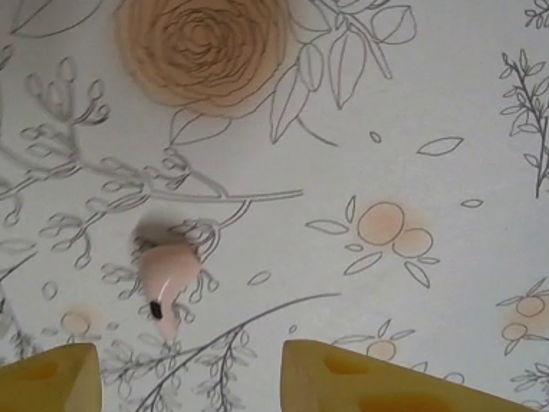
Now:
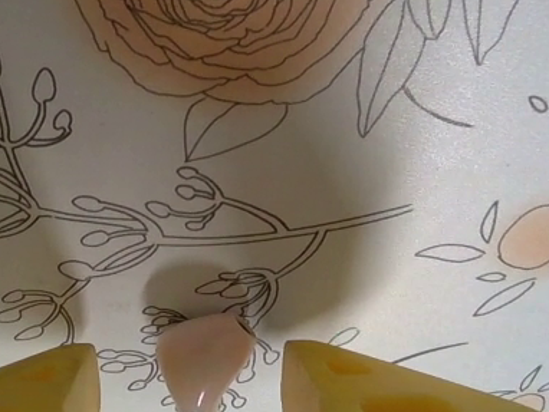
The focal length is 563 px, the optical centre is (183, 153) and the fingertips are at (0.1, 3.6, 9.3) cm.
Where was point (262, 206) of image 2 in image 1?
[213, 178]
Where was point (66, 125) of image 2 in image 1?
[105, 114]
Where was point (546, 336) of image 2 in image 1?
[392, 297]
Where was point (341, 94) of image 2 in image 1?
[261, 116]
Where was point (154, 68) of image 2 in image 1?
[157, 88]
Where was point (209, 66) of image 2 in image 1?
[187, 91]
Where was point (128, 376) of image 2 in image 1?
[119, 287]
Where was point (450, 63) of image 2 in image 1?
[323, 107]
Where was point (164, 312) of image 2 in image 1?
[147, 242]
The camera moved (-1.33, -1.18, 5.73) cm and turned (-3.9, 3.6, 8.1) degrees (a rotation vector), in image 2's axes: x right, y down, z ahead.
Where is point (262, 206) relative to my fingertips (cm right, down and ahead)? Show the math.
In image 1: (213, 178)
Lens distortion: small
Corrected for the turn = (213, 178) rotated by (3.9, -3.6, -8.1) degrees = (178, 138)
Shift in x = 178 − 262 = -84 px
Pixels from centre = 178 − 183 = -5 px
Depth = (focal length × move right − pixels from centre × move ahead) ÷ shift = (563 × (-1.33) − (-5) × 5.73) ÷ (-84) = (-748.79 − (-28.65)) ÷ (-84) = -720.14 ÷ (-84) = 8.6 cm
Right of the camera = (x − centre x) × depth ÷ focal length = (262 − 183) × 8.6 ÷ 563 = 1.2 cm
Down from the camera = (y − centre y) × depth ÷ focal length = (206 − 153) × 8.6 ÷ 563 = 0.8 cm
From the fingertips = (right, down, depth) − fingertips = (1.2, 0.8, 8.6) − (0.1, 3.6, 9.3) = (1.1, -2.8, -0.7) cm
Between the fingers? no
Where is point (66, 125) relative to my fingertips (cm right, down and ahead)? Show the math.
In image 1: (105, 114)
Lens distortion: small
Corrected for the turn = (105, 114) rotated by (3.9, -3.6, -8.1) degrees = (61, 89)
Shift in y = 89 − 125 = -36 px
Pixels from centre = 89 − 153 = -64 px
Depth = (focal length × move down − pixels from centre × move ahead) ÷ shift = (563 × (-1.18) − (-64) × 5.73) ÷ (-36) = (-664.34 − (-366.72)) ÷ (-36) = -297.62 ÷ (-36) = 8.3 cm
Right of the camera = (x − centre x) × depth ÷ focal length = (66 − 183) × 8.3 ÷ 563 = -1.7 cm
Down from the camera = (y − centre y) × depth ÷ focal length = (125 − 153) × 8.3 ÷ 563 = -0.4 cm
From the fingertips = (right, down, depth) − fingertips = (-1.7, -0.4, 8.3) − (0.1, 3.6, 9.3) = (-1.8, -4.0, -1.0) cm
Between the fingers? no
